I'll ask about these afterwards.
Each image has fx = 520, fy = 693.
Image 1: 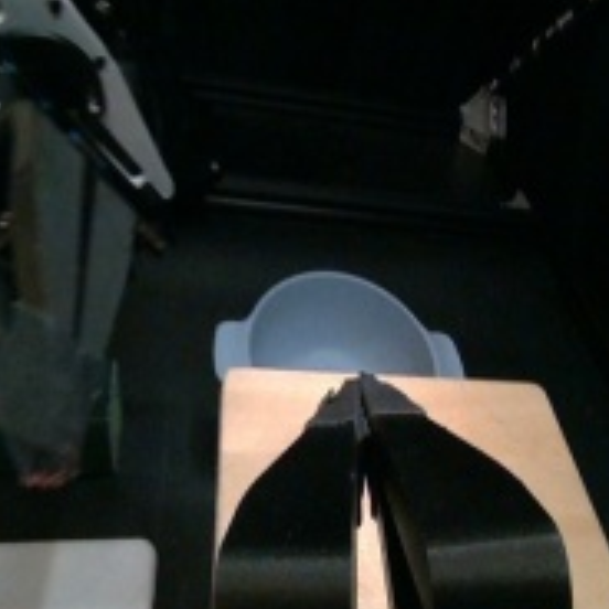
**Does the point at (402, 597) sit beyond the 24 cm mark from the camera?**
No.

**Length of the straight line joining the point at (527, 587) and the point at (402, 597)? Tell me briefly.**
My estimate is 4.3 cm.

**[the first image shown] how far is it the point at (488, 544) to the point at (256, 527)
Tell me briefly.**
Somewhere around 3.4 cm.

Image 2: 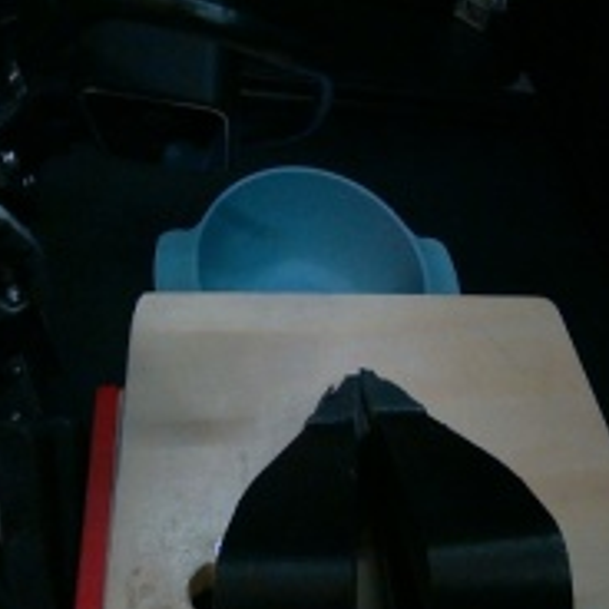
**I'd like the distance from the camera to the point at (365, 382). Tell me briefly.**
Estimated at 13.0 cm.

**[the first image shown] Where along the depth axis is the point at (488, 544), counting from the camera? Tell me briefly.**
Around 7.1 cm.

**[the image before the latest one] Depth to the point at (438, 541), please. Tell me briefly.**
Maybe 7.3 cm.

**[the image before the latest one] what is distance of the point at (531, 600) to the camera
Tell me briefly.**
About 6.8 cm from the camera.

